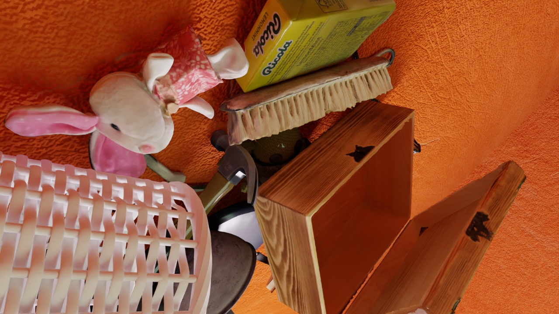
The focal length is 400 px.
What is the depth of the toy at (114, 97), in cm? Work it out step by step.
Endpoints: (23, 136), (235, 38)
Real size ≈ 21.7 cm
Size in pixels = sqrt((235 - 23)^2 + (136 - 38)^2) = 234 px
Distance from the camera = focal length * real size / size in pixels = 400 * 21.7 / 234 = 37.1 cm
